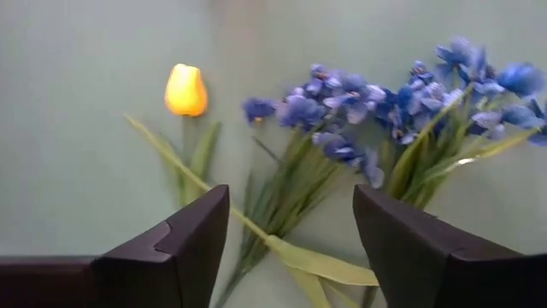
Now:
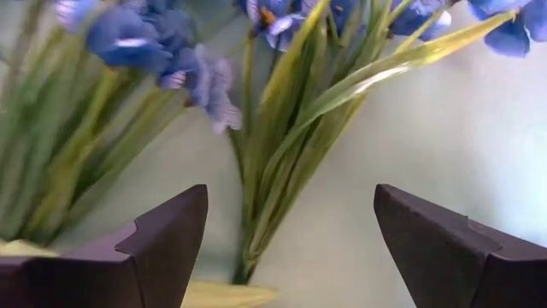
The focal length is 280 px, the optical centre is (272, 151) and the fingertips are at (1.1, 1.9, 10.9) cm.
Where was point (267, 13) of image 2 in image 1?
[400, 132]
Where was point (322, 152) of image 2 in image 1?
[427, 199]
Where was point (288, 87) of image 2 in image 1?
[406, 166]
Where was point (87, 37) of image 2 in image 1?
[324, 148]
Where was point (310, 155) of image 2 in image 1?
[420, 200]
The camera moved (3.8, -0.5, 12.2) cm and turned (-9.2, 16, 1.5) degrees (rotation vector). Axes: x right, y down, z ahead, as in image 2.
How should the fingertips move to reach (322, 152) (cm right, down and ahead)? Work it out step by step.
Same point in image 1: (427, 199)
Lens distortion: small, but there's too little parallax to triangulate reliably
Depth by eye ≈ 13.2 cm
Right of the camera = (x - centre x) · depth / focal length = (322 - 272) · 13.2 / 280 = 2.4 cm
Down from the camera = (y - centre y) · depth / focal length = (152 - 151) · 13.2 / 280 = 0.0 cm
Offset = (right, down, depth) - fingertips = (2.4, 0.0, 13.2) - (1.1, 1.9, 10.9) = (1.3, -1.9, 2.3) cm
Would closing now pinch that exact spot? no
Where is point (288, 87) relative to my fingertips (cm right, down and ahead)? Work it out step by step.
Same point in image 1: (406, 166)
Lens distortion: small, but there's too little parallax to triangulate reliably
Depth by eye ≈ 11.4 cm
Right of the camera = (x - centre x) · depth / focal length = (288 - 272) · 11.4 / 280 = 0.7 cm
Down from the camera = (y - centre y) · depth / focal length = (87 - 151) · 11.4 / 280 = -2.6 cm
Offset = (right, down, depth) - fingertips = (0.7, -2.6, 11.4) - (1.1, 1.9, 10.9) = (-0.4, -4.5, 0.5) cm
Would closing now pinch that exact spot? no
